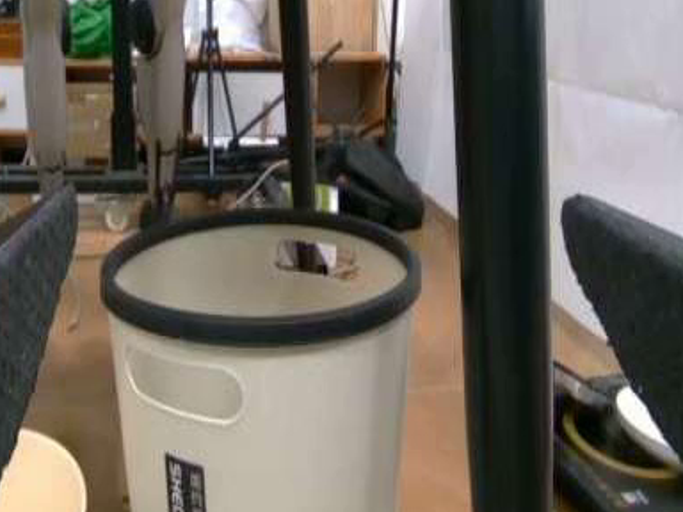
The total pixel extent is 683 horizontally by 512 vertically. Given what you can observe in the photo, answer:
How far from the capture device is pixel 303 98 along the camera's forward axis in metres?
0.912

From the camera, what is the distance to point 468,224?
34.2cm

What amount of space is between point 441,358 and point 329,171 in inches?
31.24

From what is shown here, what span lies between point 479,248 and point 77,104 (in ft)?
6.368

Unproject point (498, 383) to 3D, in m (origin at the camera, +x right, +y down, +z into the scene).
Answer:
(0.088, 0.054, 0.348)

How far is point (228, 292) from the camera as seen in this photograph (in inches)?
20.16

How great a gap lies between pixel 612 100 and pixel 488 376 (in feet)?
3.148

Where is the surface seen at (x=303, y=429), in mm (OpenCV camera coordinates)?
(-24, 76, 343)

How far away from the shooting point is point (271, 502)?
35.1 centimetres

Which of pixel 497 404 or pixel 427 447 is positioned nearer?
pixel 497 404

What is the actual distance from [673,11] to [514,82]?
2.791 feet

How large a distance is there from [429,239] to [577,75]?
27.89 inches

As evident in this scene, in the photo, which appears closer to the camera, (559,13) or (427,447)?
(427,447)

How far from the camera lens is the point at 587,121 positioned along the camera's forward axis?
1.231 meters

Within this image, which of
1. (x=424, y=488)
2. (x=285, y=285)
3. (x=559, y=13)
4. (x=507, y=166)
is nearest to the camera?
(x=507, y=166)

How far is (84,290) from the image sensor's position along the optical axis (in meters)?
1.418

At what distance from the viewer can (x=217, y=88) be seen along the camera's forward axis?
2.195 metres

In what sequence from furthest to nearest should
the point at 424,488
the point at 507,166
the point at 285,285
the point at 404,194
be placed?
1. the point at 404,194
2. the point at 424,488
3. the point at 285,285
4. the point at 507,166

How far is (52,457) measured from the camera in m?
0.519

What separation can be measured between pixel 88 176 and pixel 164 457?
1.539 meters

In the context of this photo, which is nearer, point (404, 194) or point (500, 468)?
point (500, 468)

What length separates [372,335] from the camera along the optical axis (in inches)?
13.96

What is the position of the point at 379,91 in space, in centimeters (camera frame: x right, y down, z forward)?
(14.8, -50.6, 236.9)
